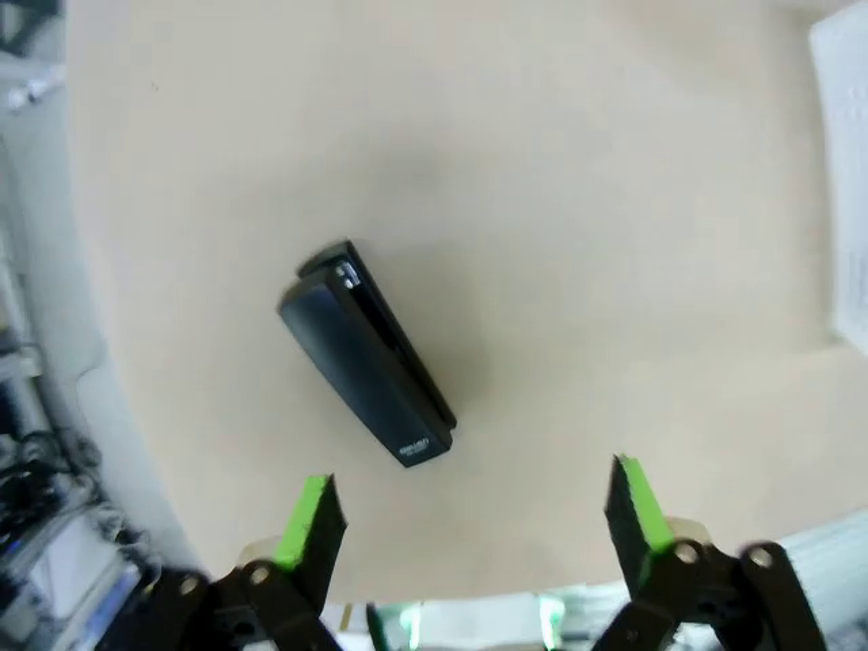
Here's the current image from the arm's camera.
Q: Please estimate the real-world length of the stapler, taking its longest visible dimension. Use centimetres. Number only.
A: 12.1
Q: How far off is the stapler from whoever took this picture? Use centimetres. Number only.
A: 21.7
